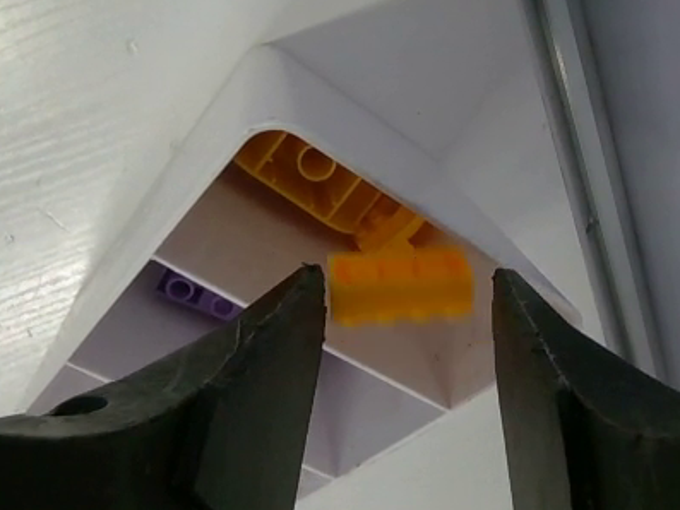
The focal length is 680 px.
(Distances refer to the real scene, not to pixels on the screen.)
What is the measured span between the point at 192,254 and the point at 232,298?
0.051 feet

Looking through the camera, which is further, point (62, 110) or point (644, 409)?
point (62, 110)

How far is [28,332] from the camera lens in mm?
292

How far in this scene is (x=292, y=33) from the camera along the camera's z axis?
0.827ft

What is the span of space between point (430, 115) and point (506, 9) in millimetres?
52

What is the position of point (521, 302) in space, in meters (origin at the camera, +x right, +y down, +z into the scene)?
(0.032, 0.008, 0.117)

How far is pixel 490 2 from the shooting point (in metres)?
0.256

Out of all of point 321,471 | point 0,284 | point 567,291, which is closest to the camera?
point 321,471

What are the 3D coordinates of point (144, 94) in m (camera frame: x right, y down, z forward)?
(-0.072, -0.060, 0.256)

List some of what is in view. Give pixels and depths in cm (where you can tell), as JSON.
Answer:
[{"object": "orange brick", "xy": [401, 291], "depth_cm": 14.8}, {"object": "white divided container", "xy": [194, 202]}]

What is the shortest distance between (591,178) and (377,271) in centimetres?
19.5

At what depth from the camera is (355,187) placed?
0.233 metres

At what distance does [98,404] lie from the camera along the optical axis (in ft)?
0.271

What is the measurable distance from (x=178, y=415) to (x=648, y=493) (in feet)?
0.162

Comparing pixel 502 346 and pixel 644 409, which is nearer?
pixel 644 409

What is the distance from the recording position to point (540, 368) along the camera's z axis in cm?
8.9

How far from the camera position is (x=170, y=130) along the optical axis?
0.263 m

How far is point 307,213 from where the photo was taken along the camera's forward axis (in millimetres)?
249
